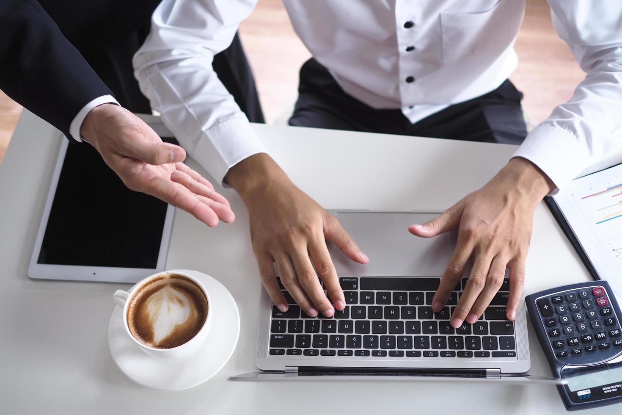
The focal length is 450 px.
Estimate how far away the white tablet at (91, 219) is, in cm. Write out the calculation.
Edge pixels: (86, 143), (52, 280)
Physical span ≈ 25.3 cm
Span in pixels = sqrt((86 - 52)^2 + (280 - 143)^2) = 141 px
Distance = focal length * physical span / span in pixels = 450 * 25.3 / 141 = 80.7 cm
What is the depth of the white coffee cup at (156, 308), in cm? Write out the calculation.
Edge pixels: (124, 329), (206, 294)
Physical span ≈ 12.8 cm
Span in pixels = sqrt((206 - 124)^2 + (329 - 294)^2) = 89 px
Distance = focal length * physical span / span in pixels = 450 * 12.8 / 89 = 64.7 cm
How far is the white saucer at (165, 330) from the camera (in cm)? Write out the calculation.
Edge pixels: (108, 330), (240, 330)
Physical span ≈ 20.0 cm
Span in pixels = 240 - 108 = 132 px
Distance = focal length * physical span / span in pixels = 450 * 20.0 / 132 = 68.2 cm
